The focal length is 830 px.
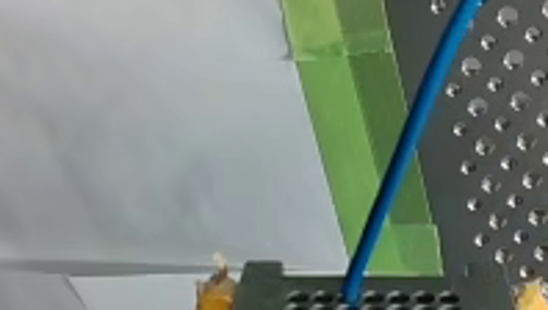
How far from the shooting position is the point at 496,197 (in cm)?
40.1

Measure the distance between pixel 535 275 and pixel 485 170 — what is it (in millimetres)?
63

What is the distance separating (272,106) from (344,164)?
4.7 centimetres

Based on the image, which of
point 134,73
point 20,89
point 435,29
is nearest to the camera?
point 435,29

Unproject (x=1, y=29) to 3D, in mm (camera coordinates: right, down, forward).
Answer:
(-145, -67, 470)

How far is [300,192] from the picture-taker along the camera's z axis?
0.440 metres

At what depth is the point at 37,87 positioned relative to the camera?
477 millimetres

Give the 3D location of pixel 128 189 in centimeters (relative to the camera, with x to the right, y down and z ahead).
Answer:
(-8.2, 2.0, 48.3)

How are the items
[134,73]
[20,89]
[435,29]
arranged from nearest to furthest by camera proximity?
[435,29]
[134,73]
[20,89]

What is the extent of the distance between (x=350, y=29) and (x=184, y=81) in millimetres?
96

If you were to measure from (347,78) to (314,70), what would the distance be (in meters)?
0.017

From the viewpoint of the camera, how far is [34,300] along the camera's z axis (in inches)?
21.29

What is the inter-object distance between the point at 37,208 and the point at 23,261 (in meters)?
0.043

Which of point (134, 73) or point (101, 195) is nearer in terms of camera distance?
point (134, 73)

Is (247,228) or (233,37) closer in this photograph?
(233,37)

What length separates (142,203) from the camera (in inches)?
19.01

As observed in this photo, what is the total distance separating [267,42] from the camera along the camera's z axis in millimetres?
415

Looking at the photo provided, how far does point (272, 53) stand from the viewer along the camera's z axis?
0.416 m

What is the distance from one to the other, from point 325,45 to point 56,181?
19.1 cm

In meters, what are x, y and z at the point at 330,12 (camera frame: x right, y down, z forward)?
(0.027, -0.067, 0.397)

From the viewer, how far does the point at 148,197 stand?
0.480 metres

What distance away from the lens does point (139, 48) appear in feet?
1.453

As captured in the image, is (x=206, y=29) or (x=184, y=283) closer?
(x=206, y=29)
